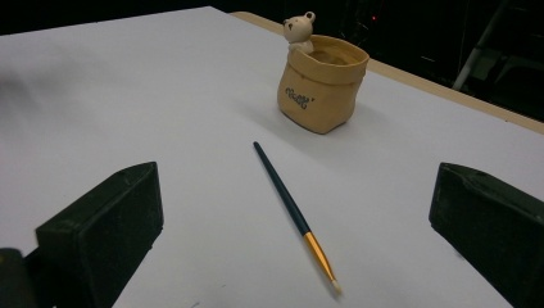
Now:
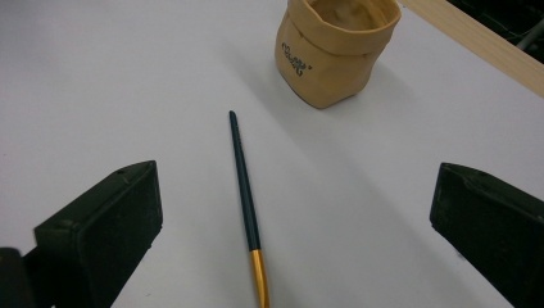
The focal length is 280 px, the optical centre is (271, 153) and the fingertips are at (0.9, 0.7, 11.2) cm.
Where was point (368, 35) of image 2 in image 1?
[352, 68]
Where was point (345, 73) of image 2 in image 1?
[339, 100]
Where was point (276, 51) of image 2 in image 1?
[279, 99]
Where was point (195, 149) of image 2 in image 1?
[231, 171]
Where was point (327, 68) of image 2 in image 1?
[327, 96]
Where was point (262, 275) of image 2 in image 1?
[320, 250]
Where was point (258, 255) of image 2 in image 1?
[311, 236]
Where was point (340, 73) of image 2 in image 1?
[336, 100]
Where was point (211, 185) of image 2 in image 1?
[253, 195]
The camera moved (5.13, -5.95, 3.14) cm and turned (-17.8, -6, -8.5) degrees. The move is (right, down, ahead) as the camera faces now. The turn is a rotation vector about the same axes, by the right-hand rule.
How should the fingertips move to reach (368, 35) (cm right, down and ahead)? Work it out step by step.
Match in image 1: (352, 68)
Lens distortion: small
Corrected for the turn = (352, 68) rotated by (17.8, 6, 8.5) degrees = (423, -28)
Shift in y = -28 - 35 = -63 px
Pixels from centre = -28 - 153 = -181 px
Depth = (focal length · move down - pixels from centre · move ahead) / shift = (280 · (-5.95) - (-181) · 3.14) / (-63) = (-1666 - (-568.34)) / (-63) = -1097.66 / (-63) = 17.4 cm
Right of the camera = (x - centre x) · depth / focal length = (368 - 271) · 17.4 / 280 = 6.0 cm
Down from the camera = (y - centre y) · depth / focal length = (35 - 153) · 17.4 / 280 = -7.3 cm
Offset = (right, down, depth) - fingertips = (6.0, -7.3, 17.4) - (0.9, 0.7, 11.2) = (5.1, -8.0, 6.2) cm
If I closed now, would that point be between the fingertips? no
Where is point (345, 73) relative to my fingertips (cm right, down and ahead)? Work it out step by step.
Match in image 1: (339, 100)
Lens distortion: small
Corrected for the turn = (339, 100) rotated by (17.8, 6, 8.5) degrees = (396, 13)
Shift in y = 13 - 73 = -60 px
Pixels from centre = 13 - 153 = -140 px
Depth = (focal length · move down - pixels from centre · move ahead) / shift = (280 · (-5.95) - (-140) · 3.14) / (-60) = (-1666 - (-439.6)) / (-60) = -1226.4 / (-60) = 20.4 cm
Right of the camera = (x - centre x) · depth / focal length = (345 - 271) · 20.4 / 280 = 5.4 cm
Down from the camera = (y - centre y) · depth / focal length = (73 - 153) · 20.4 / 280 = -5.8 cm
Offset = (right, down, depth) - fingertips = (5.4, -5.8, 20.4) - (0.9, 0.7, 11.2) = (4.5, -6.5, 9.2) cm
If I closed now, would that point be between the fingertips? no
